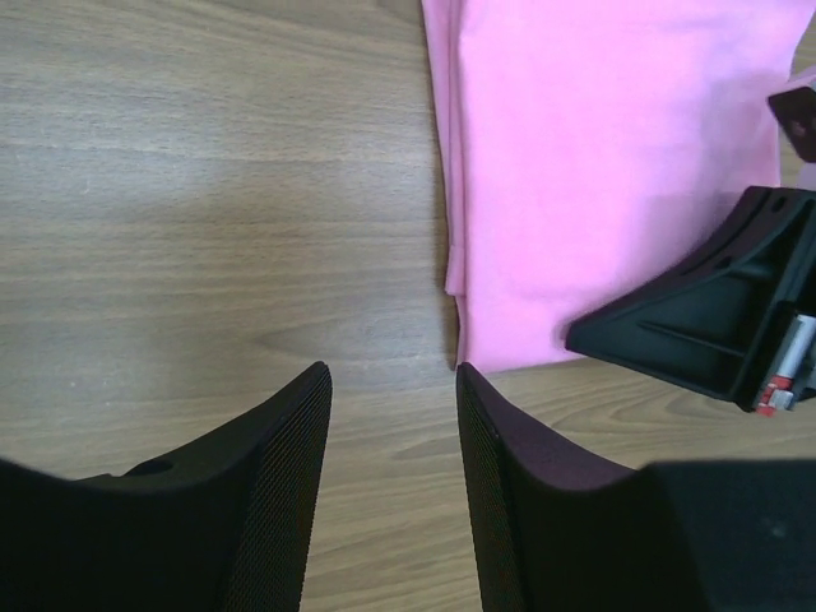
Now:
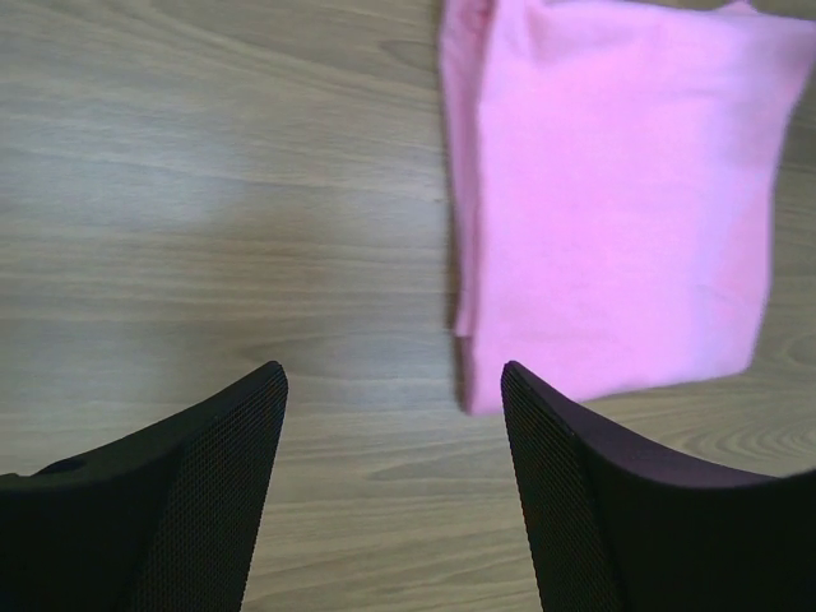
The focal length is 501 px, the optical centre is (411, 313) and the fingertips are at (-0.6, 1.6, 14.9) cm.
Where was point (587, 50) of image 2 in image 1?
out of view
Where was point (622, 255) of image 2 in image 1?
[623, 203]
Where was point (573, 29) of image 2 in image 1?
out of view
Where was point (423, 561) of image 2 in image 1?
[452, 535]
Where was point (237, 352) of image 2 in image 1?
[250, 341]
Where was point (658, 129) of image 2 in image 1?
[659, 66]
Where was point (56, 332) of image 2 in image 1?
[63, 333]
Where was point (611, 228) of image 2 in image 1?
[611, 176]
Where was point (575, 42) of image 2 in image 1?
out of view
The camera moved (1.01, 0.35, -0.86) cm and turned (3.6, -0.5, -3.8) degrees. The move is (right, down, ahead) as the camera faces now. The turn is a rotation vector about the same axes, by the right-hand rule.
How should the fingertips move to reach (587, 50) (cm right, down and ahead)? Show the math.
In image 1: out of view, so can't triangulate
Depth ≈ 24.8 cm
Right of the camera ≈ 8.8 cm
Down from the camera ≈ -13.2 cm
From the fingertips = (right, down, depth) − fingertips = (8.8, -13.2, 24.8) − (-0.6, 1.6, 14.9) = (9.4, -14.8, 9.9) cm
Would closing now pinch that exact spot? no
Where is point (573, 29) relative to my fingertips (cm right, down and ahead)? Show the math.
In image 1: out of view, so can't triangulate
Depth ≈ 24.2 cm
Right of the camera ≈ 7.9 cm
Down from the camera ≈ -13.9 cm
From the fingertips = (right, down, depth) − fingertips = (7.9, -13.9, 24.2) − (-0.6, 1.6, 14.9) = (8.5, -15.5, 9.3) cm
Would closing now pinch that exact spot? no
